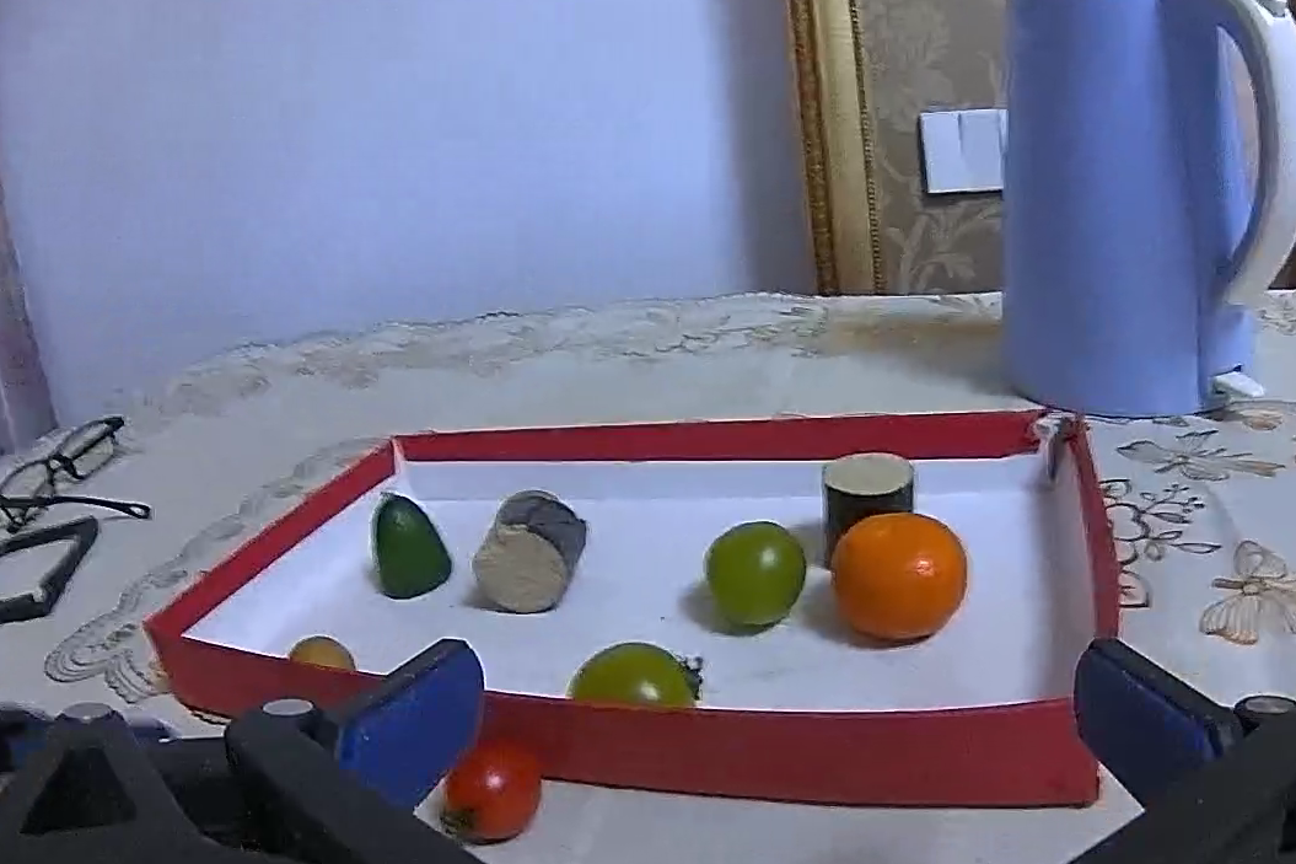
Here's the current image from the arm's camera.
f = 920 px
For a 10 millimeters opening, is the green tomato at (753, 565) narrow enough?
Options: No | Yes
No
